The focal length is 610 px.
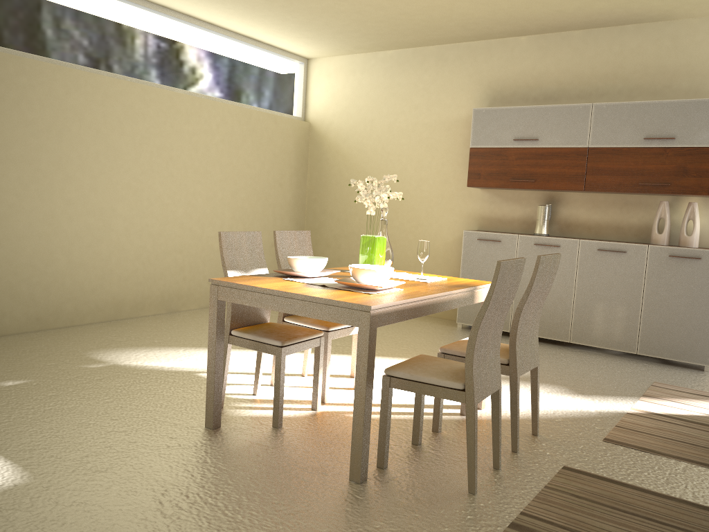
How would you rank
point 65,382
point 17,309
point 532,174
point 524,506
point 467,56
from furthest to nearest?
point 467,56 → point 532,174 → point 17,309 → point 65,382 → point 524,506

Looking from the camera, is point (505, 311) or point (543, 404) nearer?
point (505, 311)

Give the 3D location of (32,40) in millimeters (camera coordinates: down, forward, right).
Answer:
(-1823, 4966, -2601)

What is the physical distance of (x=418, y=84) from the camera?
22.6 feet

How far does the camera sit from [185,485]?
258cm

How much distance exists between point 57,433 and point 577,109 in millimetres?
4879

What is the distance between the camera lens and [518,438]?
315 centimetres

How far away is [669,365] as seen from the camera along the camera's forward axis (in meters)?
5.27

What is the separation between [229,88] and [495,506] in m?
5.49

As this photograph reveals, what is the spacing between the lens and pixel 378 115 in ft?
23.6

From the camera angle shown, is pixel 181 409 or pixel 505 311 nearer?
pixel 505 311

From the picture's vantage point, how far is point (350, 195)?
747 cm

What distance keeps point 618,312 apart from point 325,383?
3091mm

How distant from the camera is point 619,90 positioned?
5700 millimetres

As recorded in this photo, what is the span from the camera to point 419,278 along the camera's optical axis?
3723mm

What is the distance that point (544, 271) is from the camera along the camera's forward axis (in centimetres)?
313

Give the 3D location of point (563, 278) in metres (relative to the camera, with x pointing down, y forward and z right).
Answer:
(0.12, 5.73, 1.96)

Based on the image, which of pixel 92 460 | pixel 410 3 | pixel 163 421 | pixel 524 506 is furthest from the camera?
pixel 410 3

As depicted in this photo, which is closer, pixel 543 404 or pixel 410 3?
pixel 543 404

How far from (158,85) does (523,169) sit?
11.9 feet

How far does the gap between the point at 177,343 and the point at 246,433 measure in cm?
206

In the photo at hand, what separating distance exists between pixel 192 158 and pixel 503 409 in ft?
13.4

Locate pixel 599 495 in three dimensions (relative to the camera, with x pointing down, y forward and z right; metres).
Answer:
(1.01, 2.70, 1.08)
